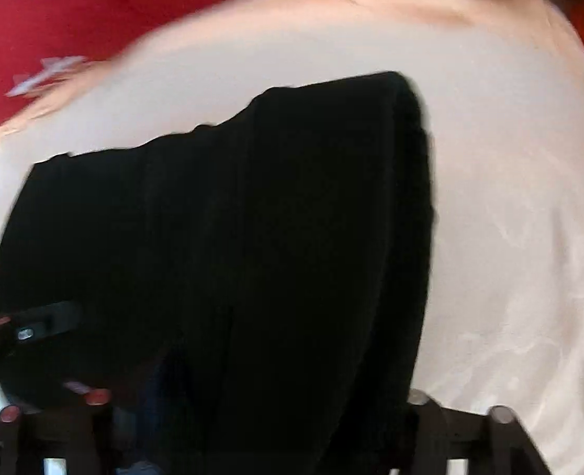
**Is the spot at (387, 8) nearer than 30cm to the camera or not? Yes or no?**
yes

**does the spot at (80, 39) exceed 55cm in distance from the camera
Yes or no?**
no

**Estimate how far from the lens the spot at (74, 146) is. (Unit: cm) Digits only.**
29.2

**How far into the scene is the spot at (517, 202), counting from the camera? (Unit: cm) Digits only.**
14.8

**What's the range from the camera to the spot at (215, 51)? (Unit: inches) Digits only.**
9.3

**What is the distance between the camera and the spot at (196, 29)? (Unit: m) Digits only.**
0.245

